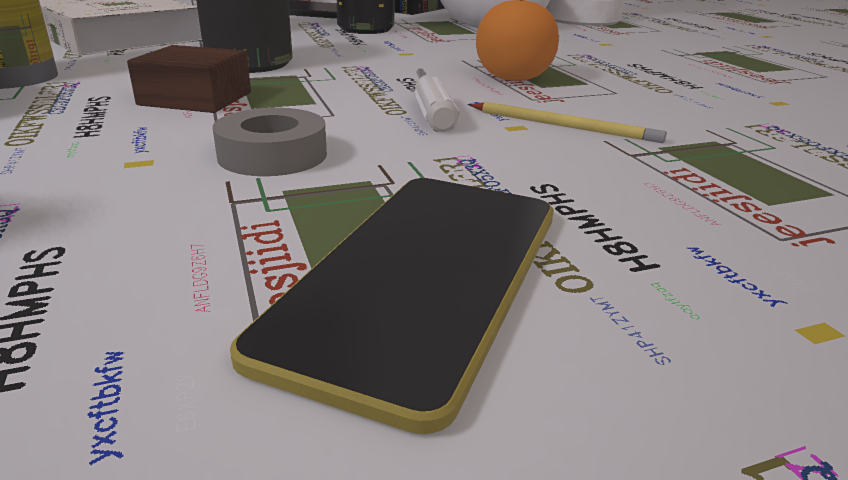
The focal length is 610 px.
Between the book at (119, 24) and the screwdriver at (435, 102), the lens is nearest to the screwdriver.
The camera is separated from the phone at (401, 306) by 21 centimetres.
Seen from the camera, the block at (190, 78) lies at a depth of 41 centimetres.
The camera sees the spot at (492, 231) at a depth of 26 centimetres.
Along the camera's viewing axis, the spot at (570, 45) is 66 centimetres out.
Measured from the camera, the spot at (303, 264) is 25 centimetres away.
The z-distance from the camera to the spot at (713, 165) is 36 centimetres.
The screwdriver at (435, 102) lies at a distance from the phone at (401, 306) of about 21 centimetres.
